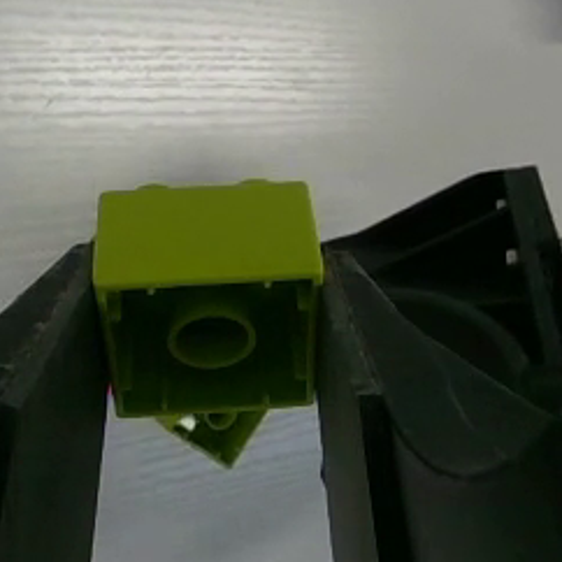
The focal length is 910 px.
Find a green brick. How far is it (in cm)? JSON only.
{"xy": [207, 275], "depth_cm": 12.4}
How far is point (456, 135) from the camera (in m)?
0.402
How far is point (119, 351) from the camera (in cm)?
13.3
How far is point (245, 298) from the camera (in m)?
0.132
